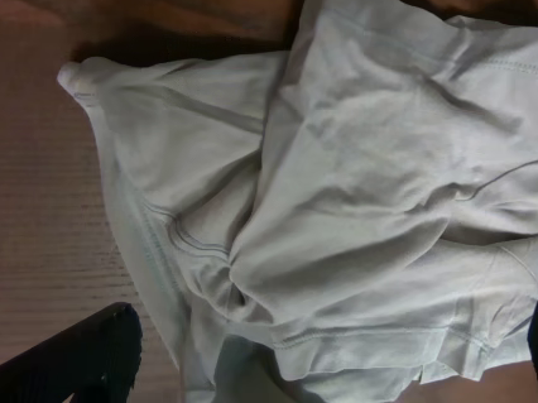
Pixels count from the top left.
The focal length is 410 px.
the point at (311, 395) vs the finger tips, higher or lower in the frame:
lower
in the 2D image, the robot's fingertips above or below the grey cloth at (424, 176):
below
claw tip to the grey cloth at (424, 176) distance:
0.116 m
